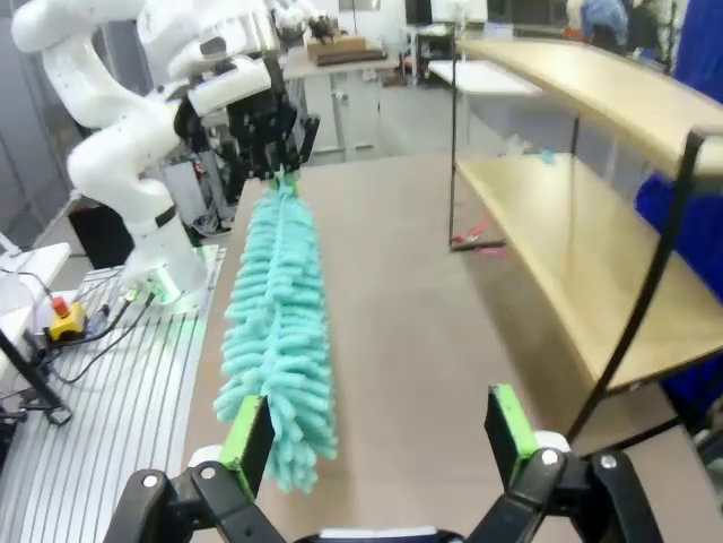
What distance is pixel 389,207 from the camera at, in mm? 786 mm
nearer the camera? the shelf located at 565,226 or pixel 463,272 The shelf located at 565,226
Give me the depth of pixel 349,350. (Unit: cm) 52.5 cm
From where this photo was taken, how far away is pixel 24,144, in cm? 301.2 cm
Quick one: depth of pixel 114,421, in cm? 61.5 cm
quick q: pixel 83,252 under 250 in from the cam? Yes
